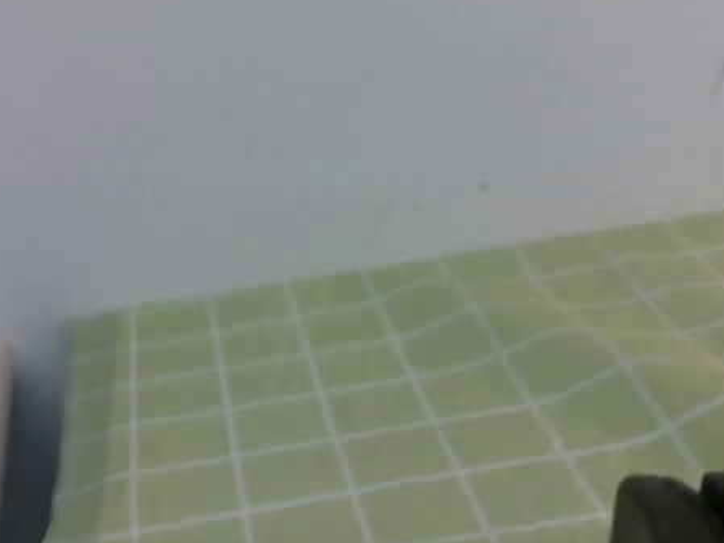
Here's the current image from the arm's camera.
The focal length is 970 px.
Find the distance between the point at (576, 527) and the camera.
Options: 236 mm | 400 mm
400 mm
Find the distance between the point at (184, 79) and the camera.
Options: 371 mm | 523 mm
523 mm
Find the distance between the point at (476, 134) and the camera.
Options: 578 mm | 339 mm
578 mm
Find the distance between the point at (360, 150) and the camera.
Options: 569 mm | 265 mm
569 mm
Find the distance between the point at (645, 516) and the camera.
Options: 49 mm | 204 mm | 100 mm
100 mm
